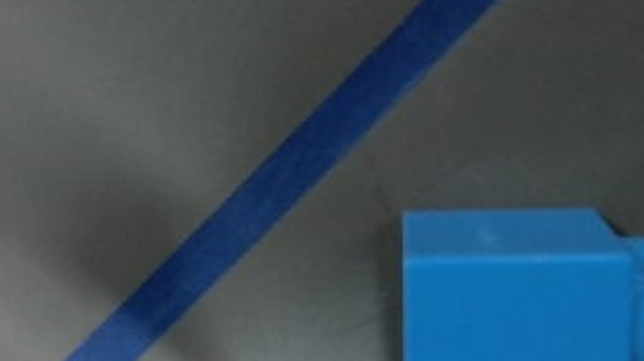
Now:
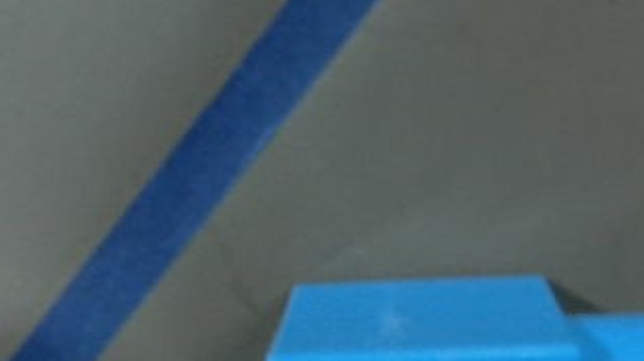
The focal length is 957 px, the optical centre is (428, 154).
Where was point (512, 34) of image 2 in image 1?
[612, 21]
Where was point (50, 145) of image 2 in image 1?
[251, 68]
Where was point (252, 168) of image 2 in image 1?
[401, 102]
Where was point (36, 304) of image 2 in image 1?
[223, 188]
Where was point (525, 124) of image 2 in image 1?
[613, 92]
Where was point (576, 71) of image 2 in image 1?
out of view
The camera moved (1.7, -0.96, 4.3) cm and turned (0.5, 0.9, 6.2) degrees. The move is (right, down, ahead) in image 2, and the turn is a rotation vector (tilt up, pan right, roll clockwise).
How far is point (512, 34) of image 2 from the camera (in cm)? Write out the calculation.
In image 1: (612, 21)
Lens distortion: small
Without the rotation = (612, 21) rotated by (-0.5, -0.9, -6.2) degrees = (581, 12)
Disparity in x = 581 − 512 = 69 px
Pixels from centre = 581 − 428 = 153 px
Depth = (focal length × move right − pixels from centre × move ahead) / disparity = (957 × 1.7 − 153 × 4.3) / 69 = (1626.9 − 657.9) / 69 = 969 / 69 = 14.0 cm
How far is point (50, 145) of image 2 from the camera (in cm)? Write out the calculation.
In image 1: (251, 68)
Lens distortion: small
Without the rotation = (251, 68) rotated by (-0.5, -0.9, -6.2) degrees = (228, 97)
Disparity in x = 228 − 50 = 178 px
Pixels from centre = 228 − 428 = -200 px
Depth = (focal length × move right − pixels from centre × move ahead) / disparity = (957 × 1.7 − (-200) × 4.3) / 178 = (1626.9 − (-860)) / 178 = 2486.9 / 178 = 14.0 cm
